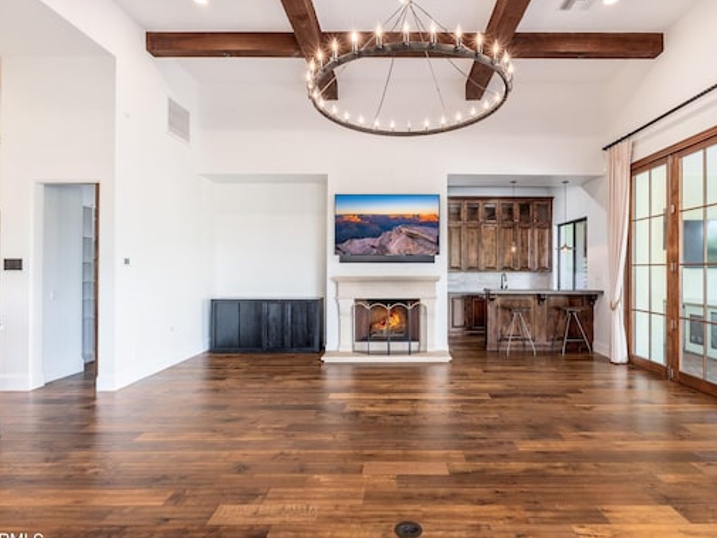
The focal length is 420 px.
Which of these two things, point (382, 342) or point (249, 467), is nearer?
point (249, 467)

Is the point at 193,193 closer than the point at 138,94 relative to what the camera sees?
No

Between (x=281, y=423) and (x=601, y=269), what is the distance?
5.39 meters

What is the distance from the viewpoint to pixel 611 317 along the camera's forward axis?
5.89 metres

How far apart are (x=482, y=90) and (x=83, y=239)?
576 centimetres

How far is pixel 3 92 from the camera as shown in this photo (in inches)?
192

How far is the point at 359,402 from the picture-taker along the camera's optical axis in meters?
4.17

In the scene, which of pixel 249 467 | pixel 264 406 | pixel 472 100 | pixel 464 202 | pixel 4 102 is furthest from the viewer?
pixel 464 202

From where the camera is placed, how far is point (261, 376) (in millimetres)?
5323

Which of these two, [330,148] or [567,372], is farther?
[330,148]

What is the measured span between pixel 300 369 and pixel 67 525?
346cm

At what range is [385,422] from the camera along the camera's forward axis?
3.58 m

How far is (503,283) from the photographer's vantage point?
8709mm

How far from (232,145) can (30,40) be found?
2627mm

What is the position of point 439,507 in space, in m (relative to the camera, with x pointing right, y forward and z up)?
(0.45, 2.27, -1.30)

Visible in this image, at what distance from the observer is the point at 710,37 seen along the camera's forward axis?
4014 mm

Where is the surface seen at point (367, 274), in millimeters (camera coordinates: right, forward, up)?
(155, 6621, -89)

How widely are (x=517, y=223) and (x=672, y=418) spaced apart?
570 centimetres

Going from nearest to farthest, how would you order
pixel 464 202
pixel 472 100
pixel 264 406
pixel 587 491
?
1. pixel 587 491
2. pixel 264 406
3. pixel 472 100
4. pixel 464 202

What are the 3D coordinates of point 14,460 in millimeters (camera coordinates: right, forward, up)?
(-2309, 3100, -1298)

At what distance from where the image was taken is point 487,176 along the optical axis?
21.5ft

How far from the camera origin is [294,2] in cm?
418

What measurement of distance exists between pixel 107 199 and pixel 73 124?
2.97ft
